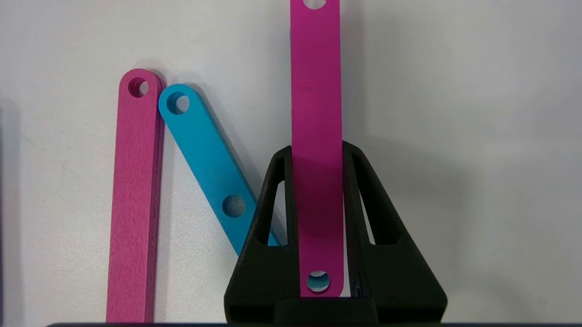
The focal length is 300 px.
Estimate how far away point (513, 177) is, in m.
0.125
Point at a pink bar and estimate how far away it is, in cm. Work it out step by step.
Location: (316, 59)
Opposite edges: (292, 148), (342, 147)
Size in the image = √((342 - 292)² + (148 - 147)²) = 50 px
Physical size ≈ 1.9 cm
Depth = focal length · physical size / size in the image = 300 · 1.9 / 50 = 11.4 cm
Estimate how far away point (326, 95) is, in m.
0.111
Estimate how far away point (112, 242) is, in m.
0.129
